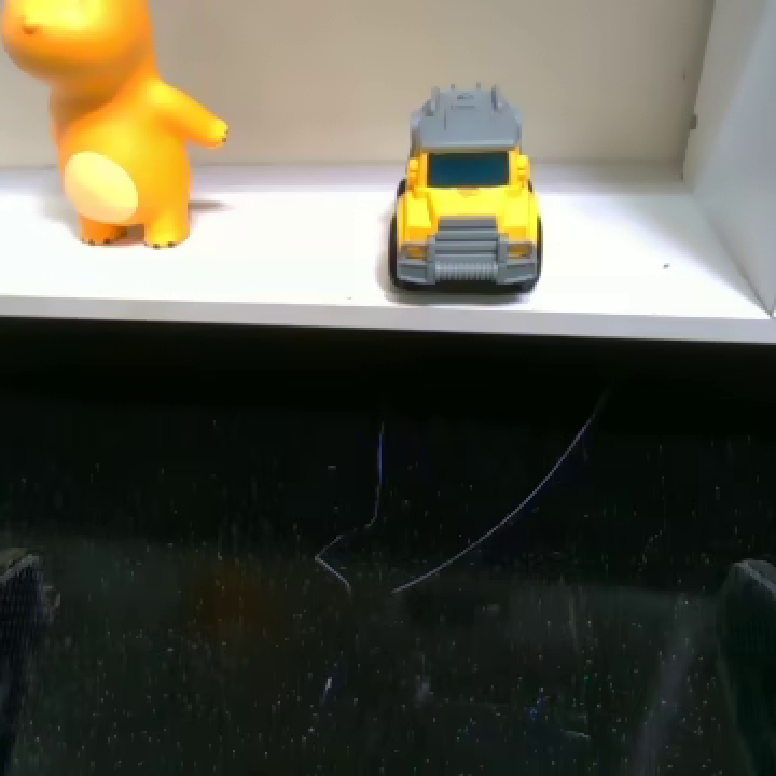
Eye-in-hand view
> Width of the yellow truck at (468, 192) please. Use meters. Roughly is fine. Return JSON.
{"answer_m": 0.05}
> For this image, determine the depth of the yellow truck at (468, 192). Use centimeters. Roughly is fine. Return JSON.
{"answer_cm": 27}
